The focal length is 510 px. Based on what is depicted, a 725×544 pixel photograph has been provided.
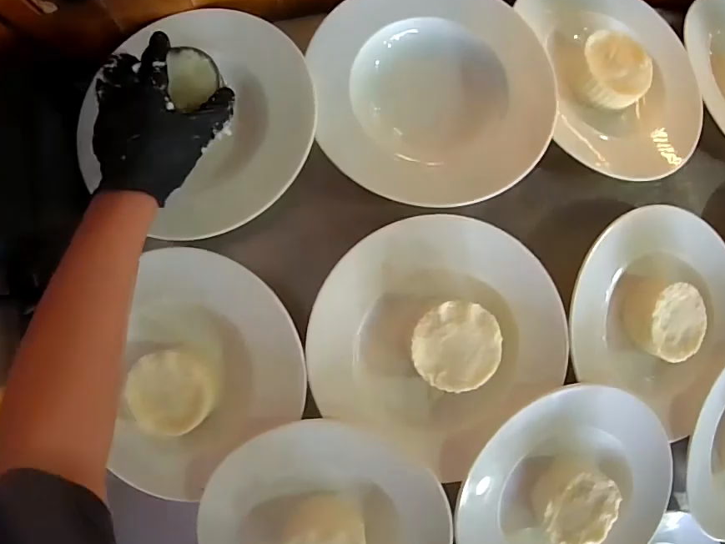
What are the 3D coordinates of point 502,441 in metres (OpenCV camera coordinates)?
(0.138, 0.158, 0.461)

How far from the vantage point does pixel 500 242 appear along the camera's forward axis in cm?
48.5

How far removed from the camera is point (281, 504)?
1.534 ft

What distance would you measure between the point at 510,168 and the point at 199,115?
0.289 m

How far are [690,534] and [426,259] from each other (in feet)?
1.609

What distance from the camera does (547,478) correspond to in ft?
1.641

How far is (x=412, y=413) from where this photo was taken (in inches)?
18.69

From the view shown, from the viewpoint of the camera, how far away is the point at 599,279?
0.484 meters

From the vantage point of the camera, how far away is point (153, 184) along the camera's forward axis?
38.7cm

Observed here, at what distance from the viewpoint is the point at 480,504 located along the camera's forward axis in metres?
0.459

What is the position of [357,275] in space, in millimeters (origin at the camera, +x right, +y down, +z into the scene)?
(-4, 3, 482)

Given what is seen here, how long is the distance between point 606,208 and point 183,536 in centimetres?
63.7

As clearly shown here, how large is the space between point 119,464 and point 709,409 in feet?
2.169

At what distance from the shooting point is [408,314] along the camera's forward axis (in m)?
0.482

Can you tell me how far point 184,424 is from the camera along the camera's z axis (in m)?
0.453

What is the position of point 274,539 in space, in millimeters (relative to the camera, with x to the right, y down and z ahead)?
(-86, 272, 468)
